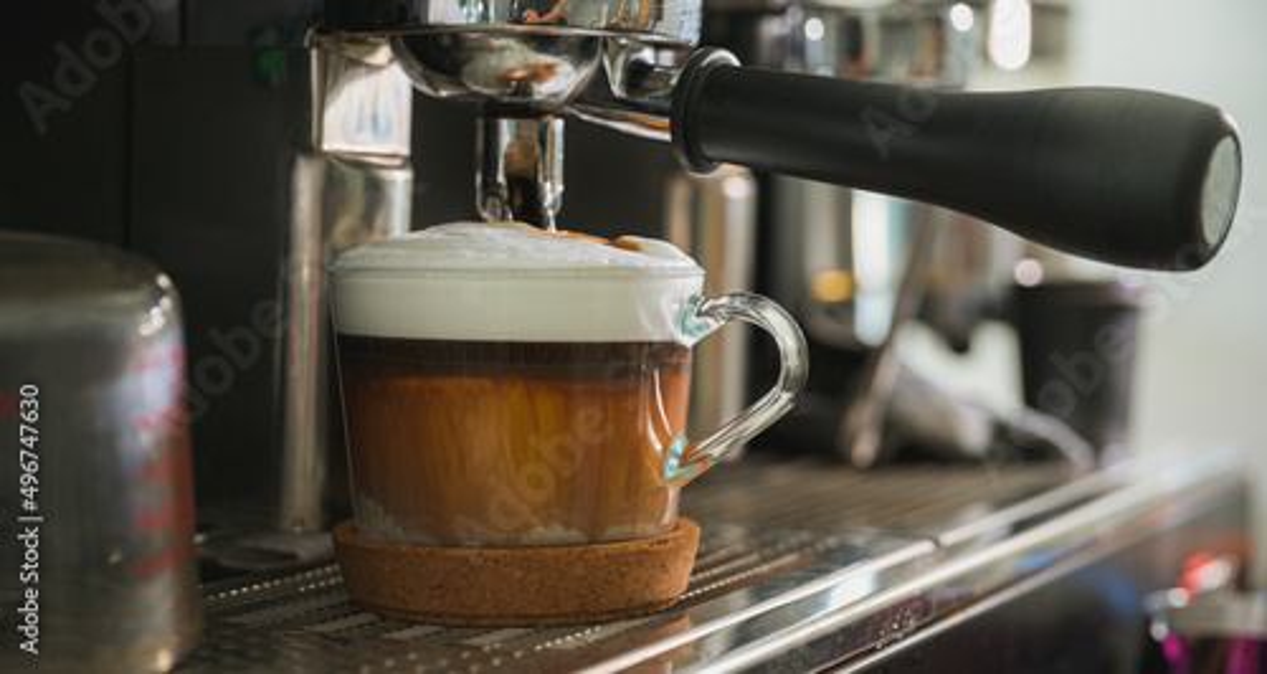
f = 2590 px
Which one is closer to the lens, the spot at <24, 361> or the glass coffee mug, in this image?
The spot at <24, 361>.

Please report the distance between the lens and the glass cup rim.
About 0.587 m.

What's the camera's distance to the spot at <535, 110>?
About 0.666 m.

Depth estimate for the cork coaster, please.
About 0.601 m.

